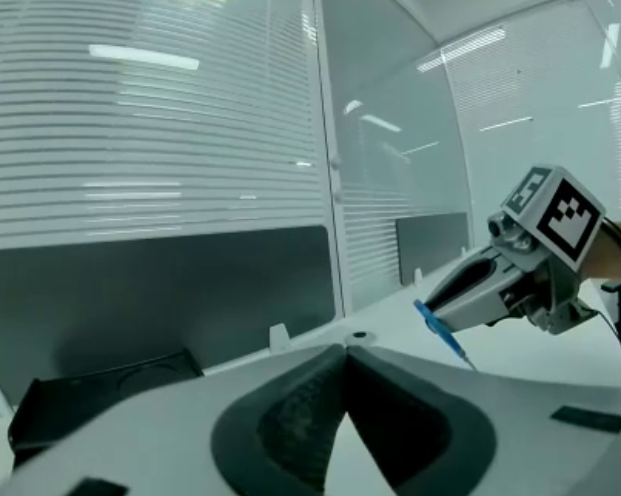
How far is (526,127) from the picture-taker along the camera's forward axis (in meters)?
0.954

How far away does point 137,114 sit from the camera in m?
0.343

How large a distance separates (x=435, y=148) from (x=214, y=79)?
1.051m

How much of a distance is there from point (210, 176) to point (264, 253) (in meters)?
0.185

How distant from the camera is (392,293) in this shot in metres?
0.742

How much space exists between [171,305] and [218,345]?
0.110 meters

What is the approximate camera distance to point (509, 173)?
110.5 cm

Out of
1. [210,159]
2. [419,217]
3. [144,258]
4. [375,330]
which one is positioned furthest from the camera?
[419,217]

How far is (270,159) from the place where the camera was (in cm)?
50.5

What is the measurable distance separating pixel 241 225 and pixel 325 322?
297mm

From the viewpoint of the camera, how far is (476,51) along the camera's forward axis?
1053 millimetres

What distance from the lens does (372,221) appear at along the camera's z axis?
68.9cm

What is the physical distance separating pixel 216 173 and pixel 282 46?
1.367 feet

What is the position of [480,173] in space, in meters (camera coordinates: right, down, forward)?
(1.129, -0.492, 1.256)

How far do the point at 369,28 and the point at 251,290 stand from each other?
1120mm

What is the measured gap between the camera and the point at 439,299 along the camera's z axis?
0.218m

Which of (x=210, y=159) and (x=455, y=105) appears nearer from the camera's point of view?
(x=210, y=159)

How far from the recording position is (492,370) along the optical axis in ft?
0.926

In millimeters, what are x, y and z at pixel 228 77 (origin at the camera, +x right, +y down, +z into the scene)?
(-194, -374, 436)

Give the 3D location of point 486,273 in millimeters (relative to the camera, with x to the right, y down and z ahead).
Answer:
(182, 30, 203)

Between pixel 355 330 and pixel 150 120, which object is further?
pixel 355 330

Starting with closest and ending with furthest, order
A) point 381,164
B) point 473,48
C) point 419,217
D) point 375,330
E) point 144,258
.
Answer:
point 144,258, point 375,330, point 381,164, point 419,217, point 473,48

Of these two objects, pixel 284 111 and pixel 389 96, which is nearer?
pixel 284 111
